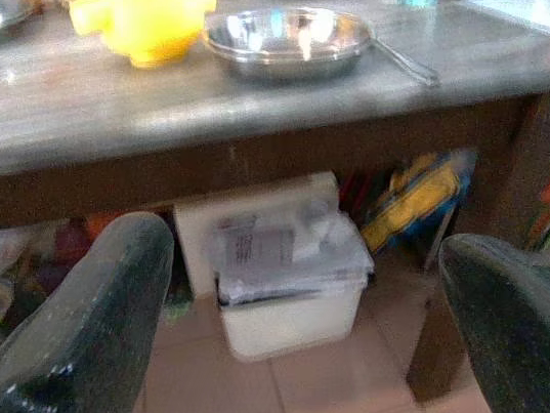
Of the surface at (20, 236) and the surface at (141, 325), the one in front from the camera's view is the surface at (141, 325).
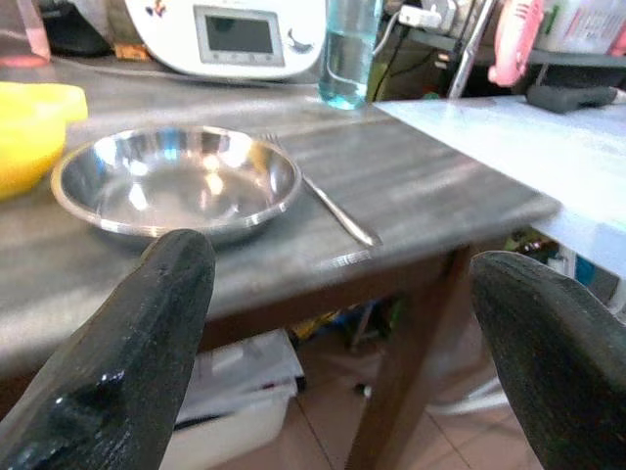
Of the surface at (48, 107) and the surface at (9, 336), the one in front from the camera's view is the surface at (9, 336).
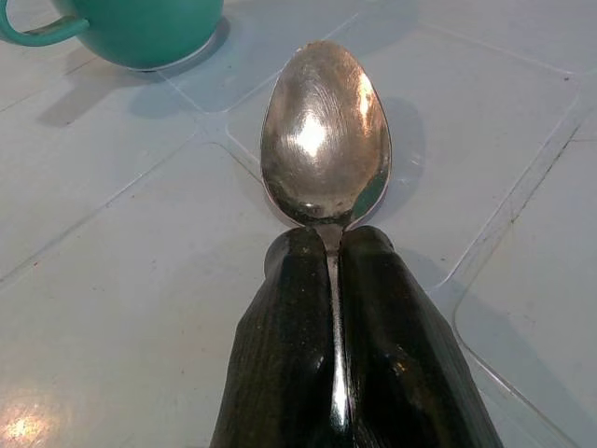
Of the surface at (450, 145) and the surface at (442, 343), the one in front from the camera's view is the surface at (442, 343).
